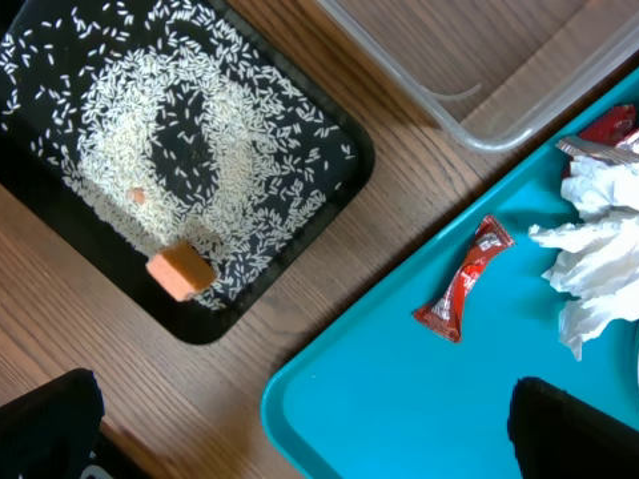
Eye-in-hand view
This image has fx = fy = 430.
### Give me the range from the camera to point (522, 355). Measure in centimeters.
about 31.3 centimeters

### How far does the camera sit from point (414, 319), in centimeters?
about 31.5 centimeters

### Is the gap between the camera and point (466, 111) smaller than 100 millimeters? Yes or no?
no

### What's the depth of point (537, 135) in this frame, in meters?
about 0.282 meters

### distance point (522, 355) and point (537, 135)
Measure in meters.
about 0.154 meters

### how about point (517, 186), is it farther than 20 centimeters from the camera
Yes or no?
yes

